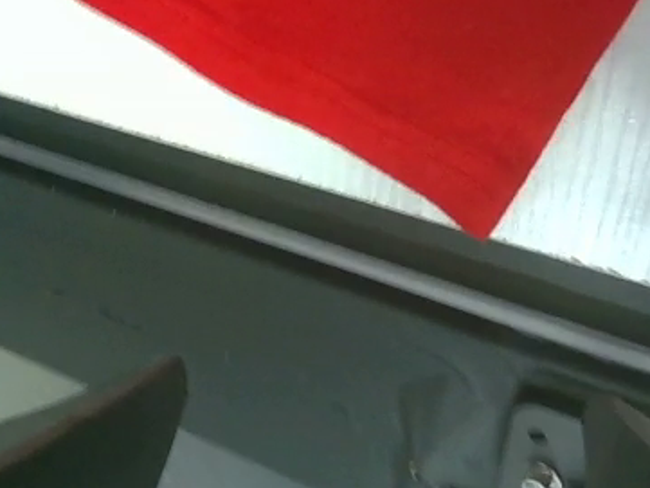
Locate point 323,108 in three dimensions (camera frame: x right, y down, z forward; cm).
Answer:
(0.0, -3.8, 20.1)

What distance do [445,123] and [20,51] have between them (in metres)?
0.156

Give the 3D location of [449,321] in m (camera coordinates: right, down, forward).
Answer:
(0.041, 0.026, 0.228)

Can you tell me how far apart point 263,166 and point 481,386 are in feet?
0.340

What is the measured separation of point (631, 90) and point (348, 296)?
0.390 ft

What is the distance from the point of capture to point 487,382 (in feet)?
0.765

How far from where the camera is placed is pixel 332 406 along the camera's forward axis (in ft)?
0.956

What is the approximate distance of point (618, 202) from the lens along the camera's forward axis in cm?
17.6

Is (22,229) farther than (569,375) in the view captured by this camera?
Yes

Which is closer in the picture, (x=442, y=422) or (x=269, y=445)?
(x=442, y=422)

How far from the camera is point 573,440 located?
220 mm

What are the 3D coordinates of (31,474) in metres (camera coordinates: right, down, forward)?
(-0.036, 0.029, 0.090)

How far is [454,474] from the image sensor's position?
278 mm

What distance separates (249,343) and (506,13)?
17.9cm

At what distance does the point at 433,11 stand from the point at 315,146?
2.50 inches

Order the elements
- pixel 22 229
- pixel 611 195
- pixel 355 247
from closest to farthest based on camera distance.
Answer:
pixel 611 195 → pixel 355 247 → pixel 22 229

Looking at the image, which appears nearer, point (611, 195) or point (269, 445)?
point (611, 195)

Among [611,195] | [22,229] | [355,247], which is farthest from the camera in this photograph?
[22,229]

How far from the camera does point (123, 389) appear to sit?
0.116m

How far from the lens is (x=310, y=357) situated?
0.906 feet

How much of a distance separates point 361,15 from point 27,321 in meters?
0.281

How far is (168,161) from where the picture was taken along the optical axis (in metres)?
0.251

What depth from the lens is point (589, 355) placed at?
0.685 ft
